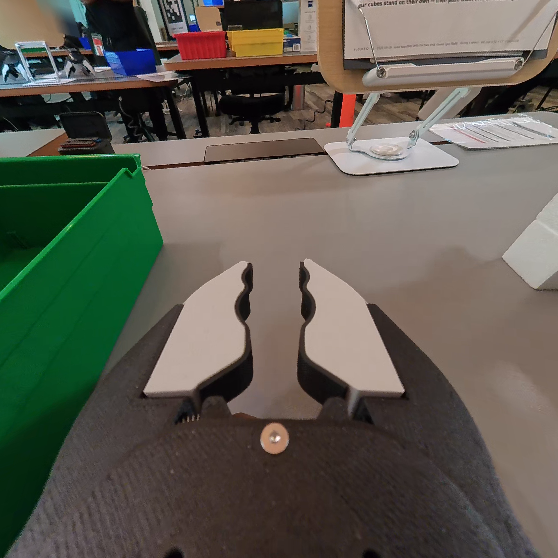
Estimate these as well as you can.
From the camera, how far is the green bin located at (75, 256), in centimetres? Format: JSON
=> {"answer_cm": 15.3}
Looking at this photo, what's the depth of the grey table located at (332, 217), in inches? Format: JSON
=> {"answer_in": 13.0}
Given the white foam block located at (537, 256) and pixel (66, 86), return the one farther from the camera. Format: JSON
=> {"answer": "pixel (66, 86)"}
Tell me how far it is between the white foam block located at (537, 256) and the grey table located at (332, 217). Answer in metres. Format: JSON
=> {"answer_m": 0.213}
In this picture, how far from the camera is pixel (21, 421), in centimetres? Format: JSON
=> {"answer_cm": 12.2}
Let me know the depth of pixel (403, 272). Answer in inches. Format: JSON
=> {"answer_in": 10.0}
